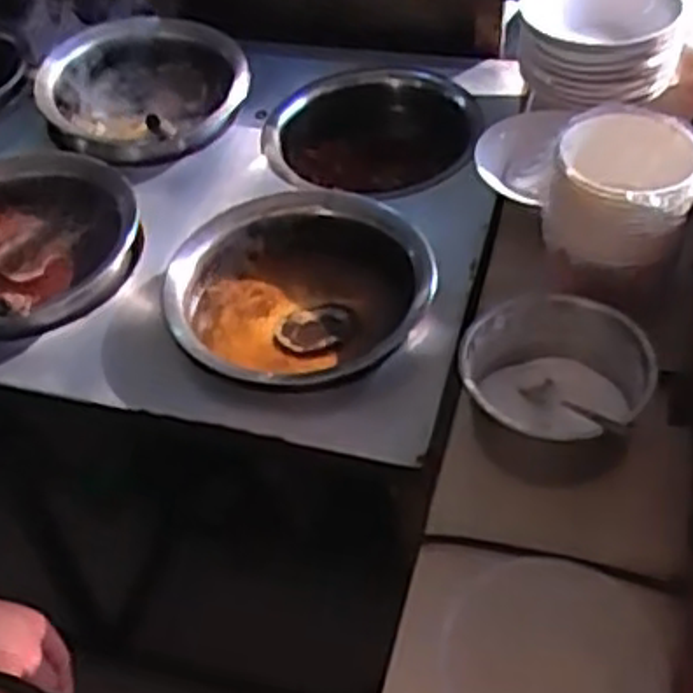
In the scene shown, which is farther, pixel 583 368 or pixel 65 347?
pixel 65 347

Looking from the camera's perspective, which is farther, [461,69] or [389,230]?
[461,69]

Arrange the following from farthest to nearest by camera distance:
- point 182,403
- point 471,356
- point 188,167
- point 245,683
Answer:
point 245,683 > point 188,167 > point 182,403 > point 471,356

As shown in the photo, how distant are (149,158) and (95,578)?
57.6 cm

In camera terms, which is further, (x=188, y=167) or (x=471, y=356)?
(x=188, y=167)

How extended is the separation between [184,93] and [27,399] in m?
0.539

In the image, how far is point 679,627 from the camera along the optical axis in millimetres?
727

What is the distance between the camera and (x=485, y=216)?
1.067 metres

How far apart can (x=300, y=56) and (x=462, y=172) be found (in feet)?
1.310

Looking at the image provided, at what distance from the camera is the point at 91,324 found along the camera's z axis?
3.285 feet

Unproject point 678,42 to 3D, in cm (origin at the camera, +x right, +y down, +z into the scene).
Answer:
(34.8, -31.8, 101.2)

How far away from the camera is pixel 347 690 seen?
130.3cm

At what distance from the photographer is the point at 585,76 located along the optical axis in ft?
3.513

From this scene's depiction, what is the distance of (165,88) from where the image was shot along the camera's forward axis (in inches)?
53.32

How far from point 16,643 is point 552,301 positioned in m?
0.505

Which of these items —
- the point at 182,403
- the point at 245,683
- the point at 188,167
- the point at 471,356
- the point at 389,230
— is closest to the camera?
the point at 471,356

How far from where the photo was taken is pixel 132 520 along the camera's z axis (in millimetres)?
1251

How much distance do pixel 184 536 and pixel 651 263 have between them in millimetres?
681

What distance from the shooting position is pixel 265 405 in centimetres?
92.0

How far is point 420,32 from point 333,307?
1.591ft

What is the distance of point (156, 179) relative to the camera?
121.3 centimetres

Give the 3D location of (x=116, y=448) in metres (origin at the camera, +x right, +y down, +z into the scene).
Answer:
(-0.244, 0.108, 1.039)

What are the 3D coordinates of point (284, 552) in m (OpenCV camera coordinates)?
(-0.074, 0.244, 1.172)
